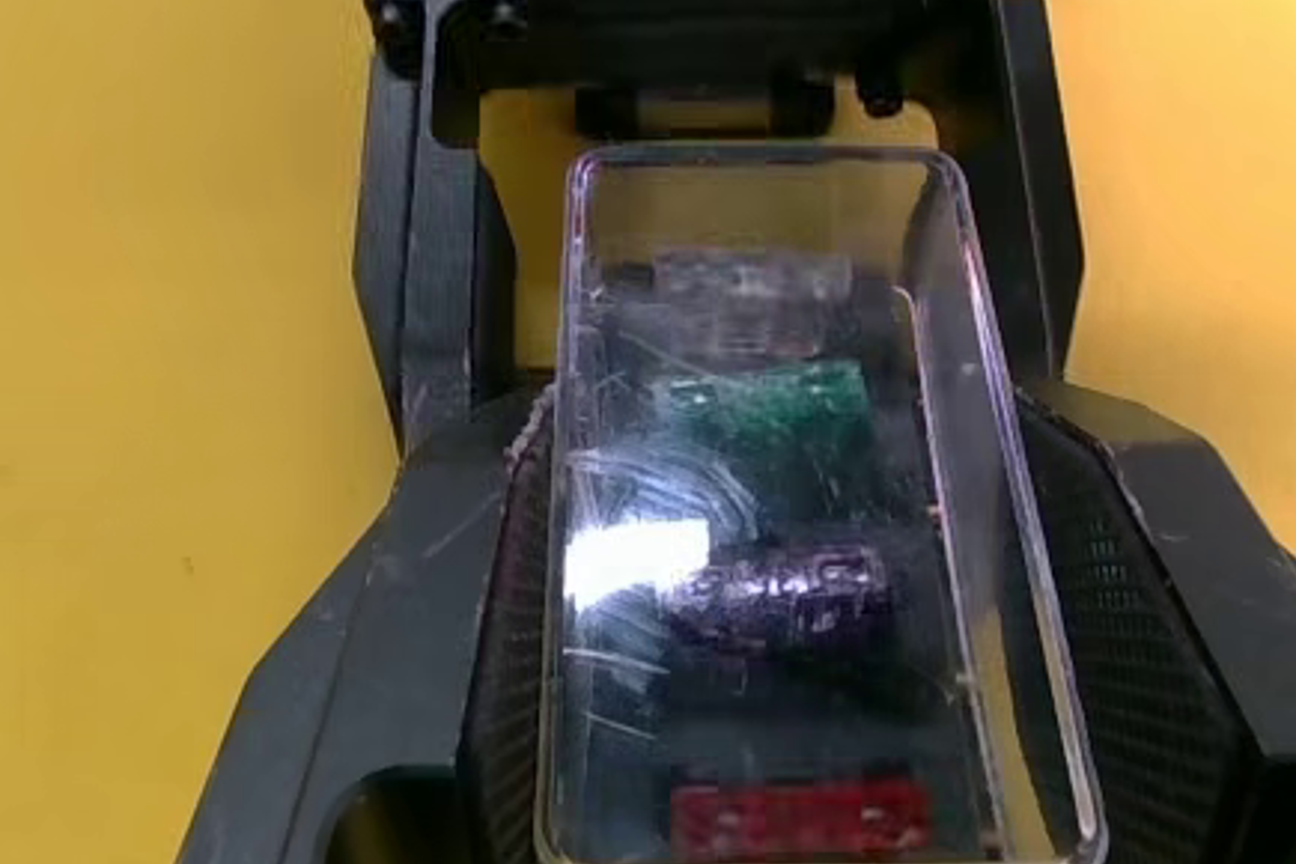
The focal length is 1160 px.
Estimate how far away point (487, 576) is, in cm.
7.3
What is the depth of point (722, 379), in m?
0.103
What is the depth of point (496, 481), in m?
0.084
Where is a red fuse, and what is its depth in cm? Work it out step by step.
Position in the image: (859, 817)
Endpoints: (671, 825), (930, 816)
Size in pixels = sqrt((930 - 671)^2 + (825 - 816)^2) = 259 px
Physical size ≈ 1.7 cm
Depth = focal length * physical size / size in pixels = 1160 * 1.7 / 259 = 7.6 cm
